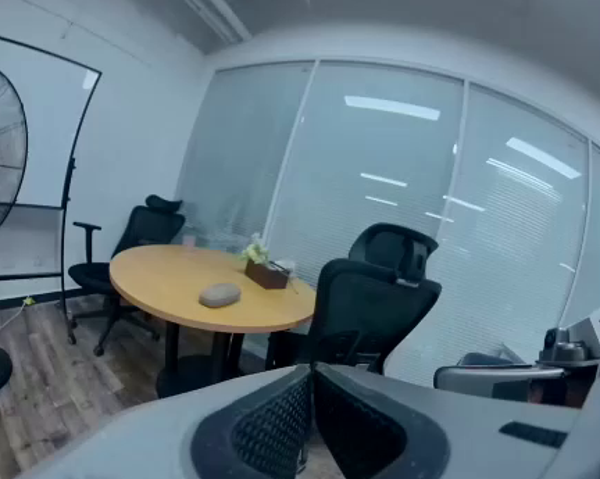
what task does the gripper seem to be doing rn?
No clear task is visible; the gripper is empty and facing an office area with a round table and chairs.
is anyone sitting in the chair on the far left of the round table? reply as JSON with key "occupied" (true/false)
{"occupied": false}
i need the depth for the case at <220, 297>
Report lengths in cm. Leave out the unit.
62
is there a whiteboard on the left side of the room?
Yes, on a stand.
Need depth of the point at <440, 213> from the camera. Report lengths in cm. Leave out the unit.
109
